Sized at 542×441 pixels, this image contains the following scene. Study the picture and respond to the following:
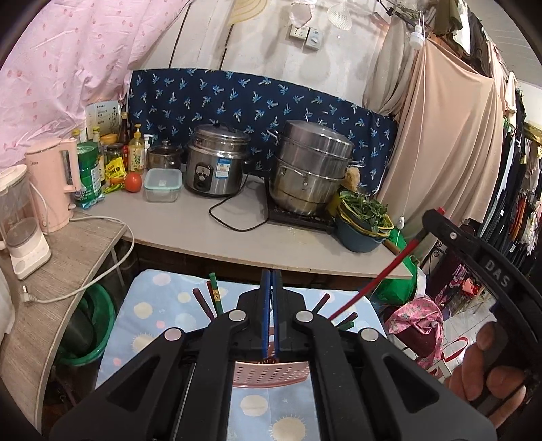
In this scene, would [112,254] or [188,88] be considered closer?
[112,254]

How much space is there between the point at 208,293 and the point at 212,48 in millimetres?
1122

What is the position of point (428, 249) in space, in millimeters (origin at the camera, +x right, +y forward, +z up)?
(1023, 1074, -194)

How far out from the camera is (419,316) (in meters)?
0.805

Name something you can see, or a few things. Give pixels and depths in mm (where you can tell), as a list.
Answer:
- blender (20, 221)
- red chopstick (376, 280)
- rice cooker (214, 163): 720 mm
- pink perforated utensil holder (271, 372): 257 mm
- spotted blue tablecloth (159, 315): 382 mm
- steel steamer pot (311, 166): 678 mm

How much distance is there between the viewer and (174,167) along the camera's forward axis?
34.07 inches

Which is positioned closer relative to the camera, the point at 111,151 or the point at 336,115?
the point at 111,151

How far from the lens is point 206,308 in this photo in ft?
0.782

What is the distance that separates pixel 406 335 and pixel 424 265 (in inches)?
21.66

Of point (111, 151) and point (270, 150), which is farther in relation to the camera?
point (270, 150)

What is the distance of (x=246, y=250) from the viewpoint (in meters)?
0.604

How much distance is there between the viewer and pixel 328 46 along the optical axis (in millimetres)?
812

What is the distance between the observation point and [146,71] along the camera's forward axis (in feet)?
2.316

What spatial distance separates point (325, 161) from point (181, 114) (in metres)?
0.746

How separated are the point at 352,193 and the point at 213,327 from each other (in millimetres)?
820

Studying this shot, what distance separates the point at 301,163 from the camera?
68.3cm

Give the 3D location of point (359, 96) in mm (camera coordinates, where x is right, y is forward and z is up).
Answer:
(510, 978, 714)

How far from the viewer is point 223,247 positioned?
58.6 cm
